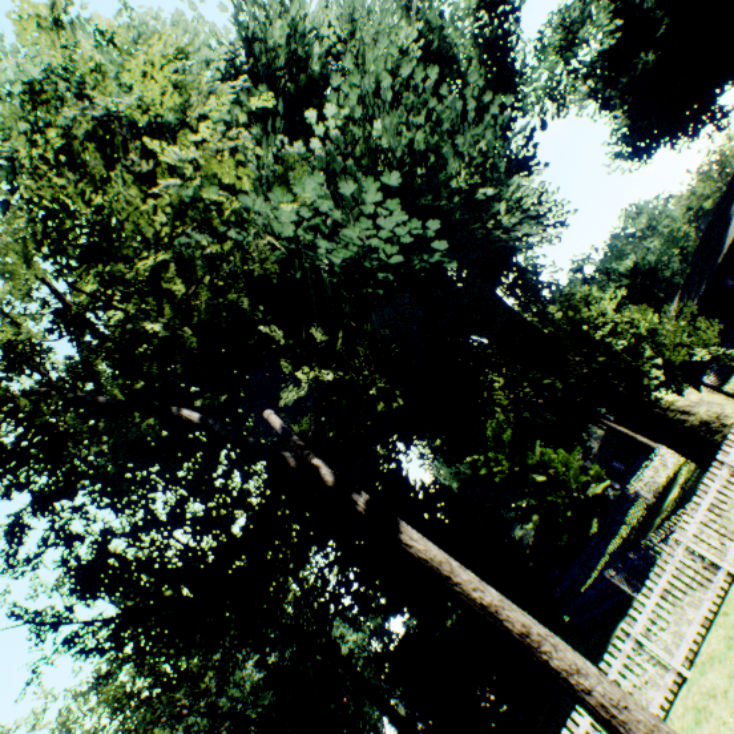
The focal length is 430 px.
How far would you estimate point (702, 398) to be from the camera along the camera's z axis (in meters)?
18.0

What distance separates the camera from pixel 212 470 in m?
13.7

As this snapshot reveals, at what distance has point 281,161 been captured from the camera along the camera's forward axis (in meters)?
15.9

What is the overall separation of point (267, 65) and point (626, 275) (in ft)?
191

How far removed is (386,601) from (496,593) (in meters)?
21.4

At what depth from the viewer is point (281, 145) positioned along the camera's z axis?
15.2 meters

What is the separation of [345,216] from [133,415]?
894 centimetres

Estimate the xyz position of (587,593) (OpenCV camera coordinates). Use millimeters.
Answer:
(11014, 11382, 22290)

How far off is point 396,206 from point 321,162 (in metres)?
3.74

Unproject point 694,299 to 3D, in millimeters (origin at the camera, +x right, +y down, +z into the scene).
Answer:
(25734, -5338, 34607)

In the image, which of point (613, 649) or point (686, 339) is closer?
point (613, 649)

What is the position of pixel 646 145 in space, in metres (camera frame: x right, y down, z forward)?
(25.11, -19.98, 38.94)

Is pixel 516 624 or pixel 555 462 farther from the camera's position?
pixel 555 462

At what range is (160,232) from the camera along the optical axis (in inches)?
319

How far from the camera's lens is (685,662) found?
9.40 meters

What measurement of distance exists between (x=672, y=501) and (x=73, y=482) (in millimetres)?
30007

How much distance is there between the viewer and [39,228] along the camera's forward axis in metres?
9.68

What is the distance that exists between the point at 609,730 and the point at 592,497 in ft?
143

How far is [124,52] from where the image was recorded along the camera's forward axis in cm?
961

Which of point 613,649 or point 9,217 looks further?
point 613,649

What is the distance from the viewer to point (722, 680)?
25.9 feet

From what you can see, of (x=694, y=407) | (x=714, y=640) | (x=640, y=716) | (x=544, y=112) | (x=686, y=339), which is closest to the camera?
(x=640, y=716)

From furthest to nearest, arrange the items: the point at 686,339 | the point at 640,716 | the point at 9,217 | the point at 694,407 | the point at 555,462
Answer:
1. the point at 555,462
2. the point at 694,407
3. the point at 686,339
4. the point at 9,217
5. the point at 640,716
